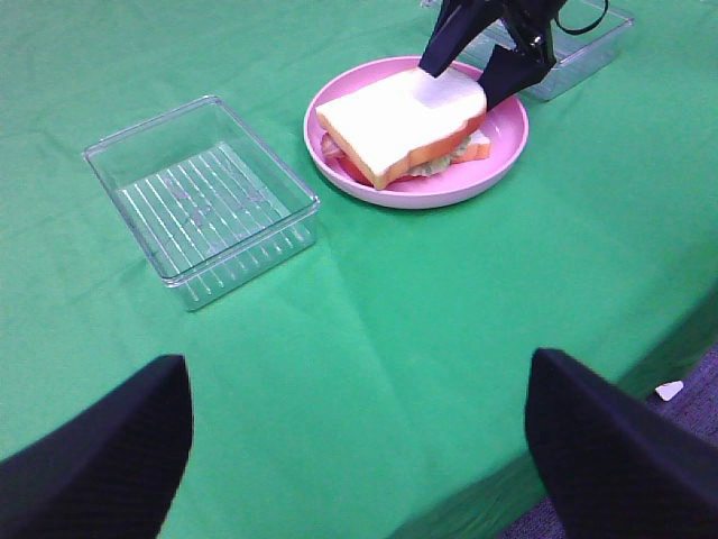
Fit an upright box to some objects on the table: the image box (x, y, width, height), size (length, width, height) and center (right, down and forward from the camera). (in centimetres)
clear plastic container: [84, 95, 236, 215]; [19.2, 13.2, 4.9]; [-13.6, -6.5, 47.9] cm

